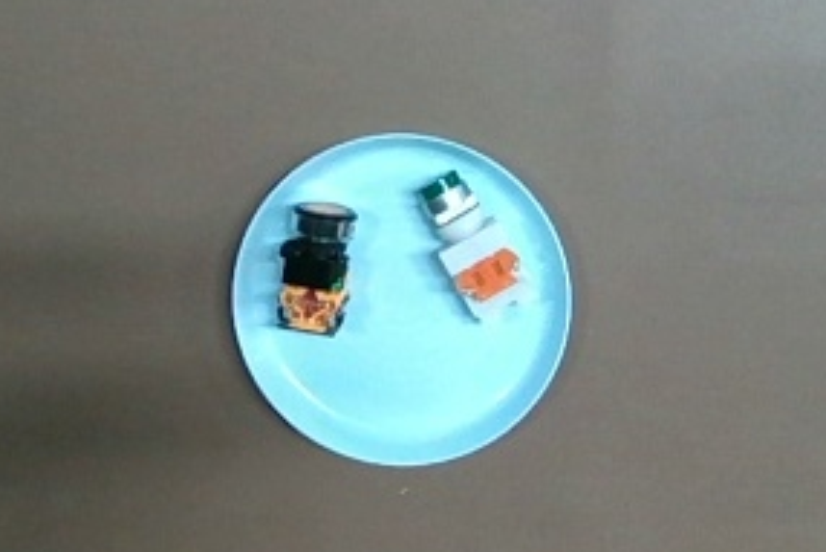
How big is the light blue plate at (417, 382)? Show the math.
Real span ≈ 18.6 cm
Edges: (232, 299), (570, 299)
Span in pixels = 570 - 232 = 338 px
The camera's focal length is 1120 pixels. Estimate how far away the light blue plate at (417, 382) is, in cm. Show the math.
Distance = focal length · real span / span in pixels = 1120 · 18.6 / 338 = 61.6 cm
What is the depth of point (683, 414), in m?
0.63
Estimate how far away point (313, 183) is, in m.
0.61
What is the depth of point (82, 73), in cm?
61.2
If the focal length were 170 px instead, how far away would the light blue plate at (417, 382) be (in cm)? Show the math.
Distance = focal length · real span / span in pixels = 170 · 18.6 / 338 = 9.4 cm
